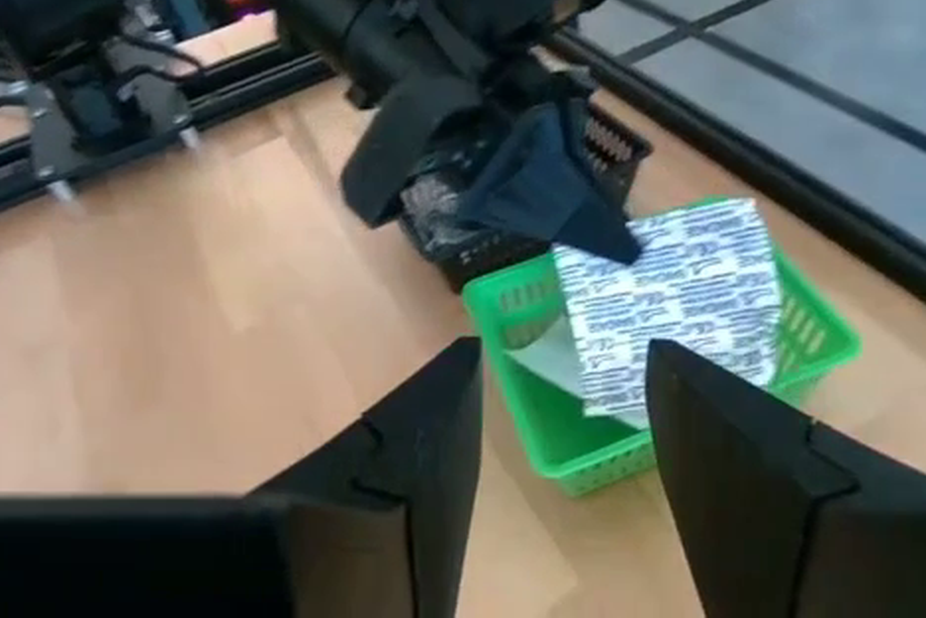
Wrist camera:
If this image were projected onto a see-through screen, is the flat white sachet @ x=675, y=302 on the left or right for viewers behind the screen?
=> Left
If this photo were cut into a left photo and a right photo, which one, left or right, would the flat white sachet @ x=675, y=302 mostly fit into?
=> Right
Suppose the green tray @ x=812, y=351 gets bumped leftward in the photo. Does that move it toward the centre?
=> Yes
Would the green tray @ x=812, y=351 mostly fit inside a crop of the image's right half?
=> Yes
